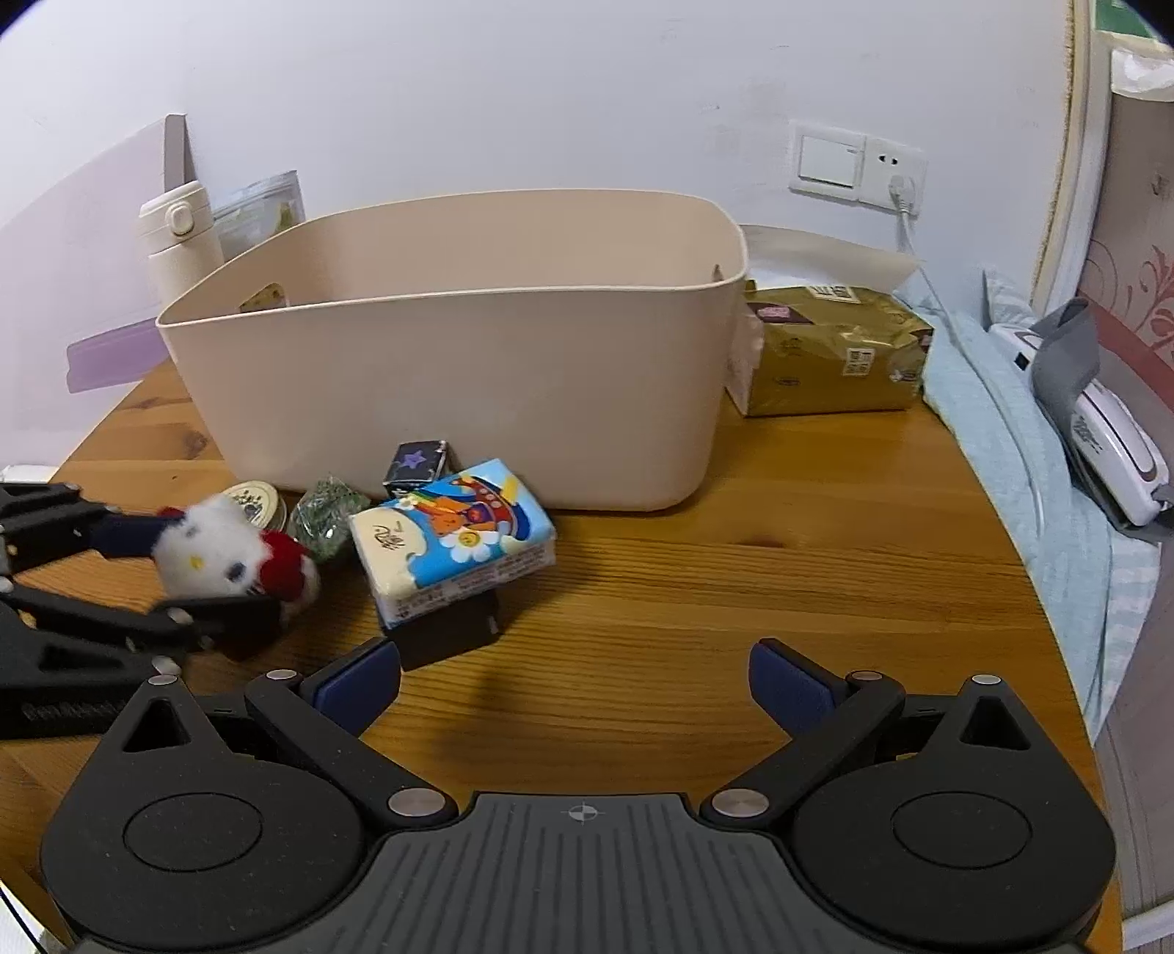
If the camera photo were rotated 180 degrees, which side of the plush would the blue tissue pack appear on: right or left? left
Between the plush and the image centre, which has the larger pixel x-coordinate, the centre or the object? the centre
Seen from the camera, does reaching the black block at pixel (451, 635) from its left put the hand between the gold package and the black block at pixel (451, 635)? no
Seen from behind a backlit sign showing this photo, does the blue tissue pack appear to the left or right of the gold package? right
